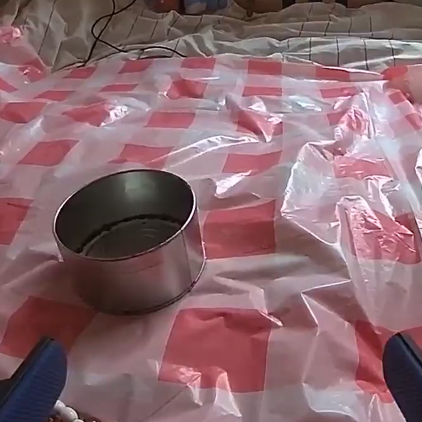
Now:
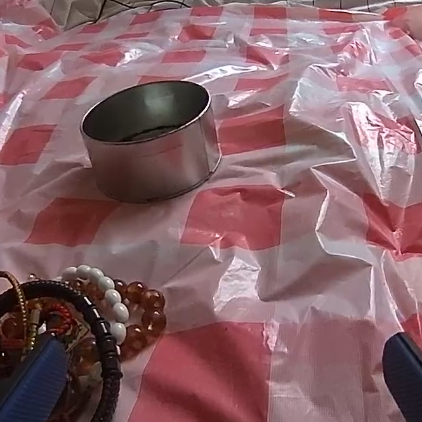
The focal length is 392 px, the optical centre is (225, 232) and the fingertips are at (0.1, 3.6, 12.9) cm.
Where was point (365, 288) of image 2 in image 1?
out of view
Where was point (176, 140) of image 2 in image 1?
[157, 257]
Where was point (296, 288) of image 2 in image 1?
out of view
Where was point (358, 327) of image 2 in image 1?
out of view
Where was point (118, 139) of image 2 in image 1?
[95, 235]
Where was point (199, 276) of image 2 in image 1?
[177, 421]
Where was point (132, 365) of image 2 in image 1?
out of view
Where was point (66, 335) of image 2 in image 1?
out of view
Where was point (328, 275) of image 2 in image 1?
out of view
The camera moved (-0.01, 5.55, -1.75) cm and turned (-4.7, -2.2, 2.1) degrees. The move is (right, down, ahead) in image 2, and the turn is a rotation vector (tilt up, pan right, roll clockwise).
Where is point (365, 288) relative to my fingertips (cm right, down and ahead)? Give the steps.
Same point in image 1: out of view, so can't triangulate
Depth ≈ 16.7 cm
Right of the camera ≈ 6.3 cm
Down from the camera ≈ 2.5 cm
Offset = (right, down, depth) - fingertips = (6.3, 2.5, 16.7) - (0.1, 3.6, 12.9) = (6.2, -1.1, 3.8) cm
Would closing now pinch that exact spot? no
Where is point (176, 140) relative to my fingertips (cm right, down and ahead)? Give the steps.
Same point in image 1: (157, 257)
Lens distortion: small
With the camera's turn undone = (157, 257) rotated by (4.7, 2.2, -2.1) degrees = (173, 227)
Shift in y = 227 - 140 = 87 px
Pixels from centre = 227 - 232 = -5 px
Depth = (focal length · move down - pixels from centre · move ahead) / shift = (392 · 5.55 - (-5) · (-1.75)) / 87 = (2175.6 - 8.75) / 87 = 2166.85 / 87 = 24.9 cm
Right of the camera ≈ -3.2 cm
Down from the camera ≈ -6.0 cm
Offset = (right, down, depth) - fingertips = (-3.2, -6.0, 24.9) - (0.1, 3.6, 12.9) = (-3.3, -9.6, 12.0) cm
Would closing now pinch that exact spot? no
